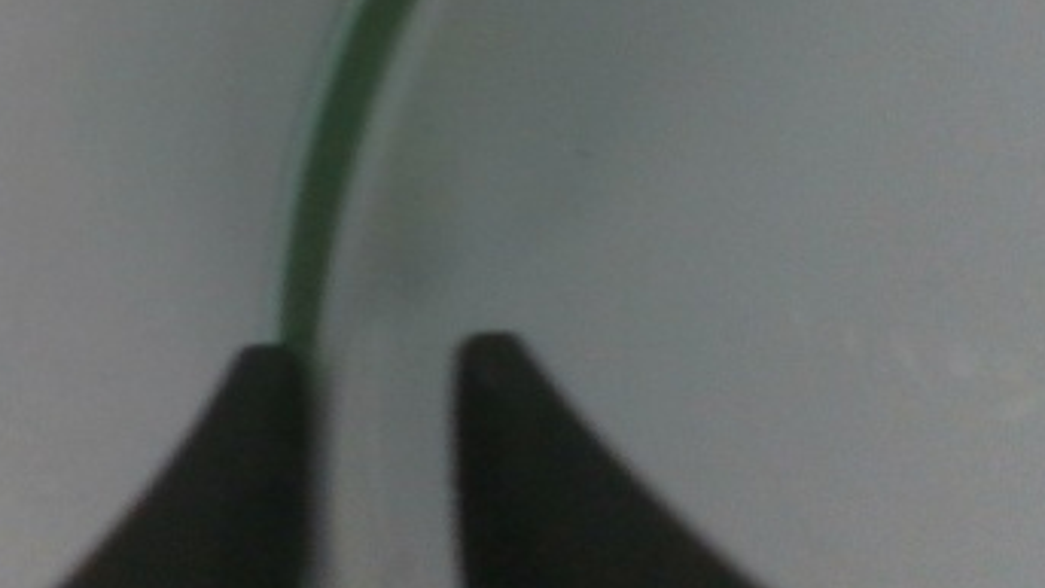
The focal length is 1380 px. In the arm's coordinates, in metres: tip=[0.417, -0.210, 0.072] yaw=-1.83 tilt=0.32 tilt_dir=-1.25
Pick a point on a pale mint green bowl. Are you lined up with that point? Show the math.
Pale mint green bowl: at (357, 65)
Spot straight below the gripper: (272, 288)
Offset right in the picture ≈ 0.011 m
Offset up in the picture ≈ 0.027 m
Picture right, in the arm's axes = (cos(yaw), sin(yaw)) = (cos(-1.83), sin(-1.83)) = (-0.256, -0.967)
Picture up, in the arm's axes = (-sin(yaw), cos(yaw)) = (0.967, -0.256)
Move = offset right * picture right + offset up * picture up = 0.011 * (-0.256, -0.967) + 0.027 * (0.967, -0.256) = (0.023, -0.018) m
Target = tip + move = (0.417, -0.210) + (0.023, -0.018) = (0.440, -0.228) m
Distance to move = sqrt(0.023^2 + (-0.018)^2) = 0.029 m
Lined up (within 0.02 m)? 0.029 >= 0.02, so no
